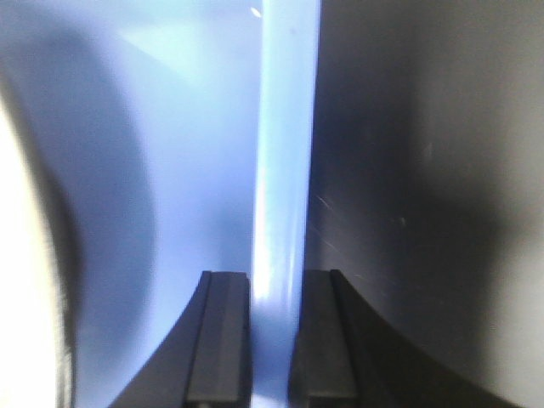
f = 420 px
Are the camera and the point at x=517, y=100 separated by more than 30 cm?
No.
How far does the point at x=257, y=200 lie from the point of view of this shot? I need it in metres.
0.092 m.
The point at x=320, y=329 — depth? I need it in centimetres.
8.4 cm.
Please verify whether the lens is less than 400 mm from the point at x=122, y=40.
Yes.
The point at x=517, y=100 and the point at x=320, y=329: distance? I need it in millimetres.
142 mm.
